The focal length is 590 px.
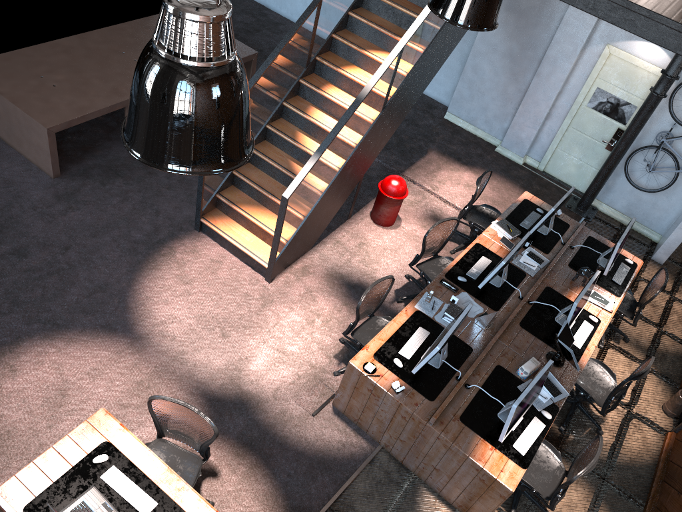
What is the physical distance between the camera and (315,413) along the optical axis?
18.8ft

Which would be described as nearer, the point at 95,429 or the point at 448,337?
the point at 95,429

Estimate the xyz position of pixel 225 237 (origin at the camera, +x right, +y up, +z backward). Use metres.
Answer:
(-1.35, 0.22, -6.90)

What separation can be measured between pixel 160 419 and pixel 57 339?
1.83m

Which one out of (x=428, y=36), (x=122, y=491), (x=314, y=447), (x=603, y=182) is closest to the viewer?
(x=122, y=491)

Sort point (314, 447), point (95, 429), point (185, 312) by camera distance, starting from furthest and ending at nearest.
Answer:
1. point (185, 312)
2. point (314, 447)
3. point (95, 429)

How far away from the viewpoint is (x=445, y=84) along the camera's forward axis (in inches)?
421

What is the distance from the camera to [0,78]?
23.6ft

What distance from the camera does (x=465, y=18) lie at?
11.3 ft

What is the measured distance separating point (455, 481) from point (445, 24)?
16.4ft

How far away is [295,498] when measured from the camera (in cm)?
512

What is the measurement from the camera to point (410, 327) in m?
5.83

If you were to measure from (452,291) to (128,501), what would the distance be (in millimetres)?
3739

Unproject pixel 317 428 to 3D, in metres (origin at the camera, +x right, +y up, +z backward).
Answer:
(-0.23, -1.64, -5.64)

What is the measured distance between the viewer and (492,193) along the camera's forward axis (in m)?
9.20

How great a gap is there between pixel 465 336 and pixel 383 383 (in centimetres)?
112

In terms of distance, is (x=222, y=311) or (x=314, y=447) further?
(x=222, y=311)

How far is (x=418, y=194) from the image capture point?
28.6ft

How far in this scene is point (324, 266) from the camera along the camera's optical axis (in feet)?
23.7

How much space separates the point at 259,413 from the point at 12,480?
216cm

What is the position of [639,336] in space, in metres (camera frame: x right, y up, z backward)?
(3.86, -1.04, -7.64)

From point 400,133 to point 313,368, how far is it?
5.07 metres
